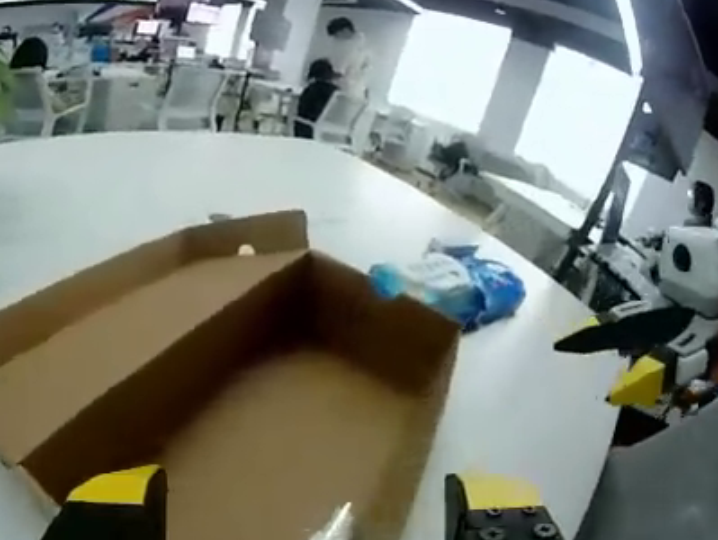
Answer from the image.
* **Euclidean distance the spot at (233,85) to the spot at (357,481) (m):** 4.29
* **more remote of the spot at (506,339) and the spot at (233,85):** spot at (233,85)
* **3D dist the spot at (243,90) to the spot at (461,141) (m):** 2.98
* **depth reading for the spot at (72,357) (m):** 0.19
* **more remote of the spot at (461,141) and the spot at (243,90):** spot at (461,141)
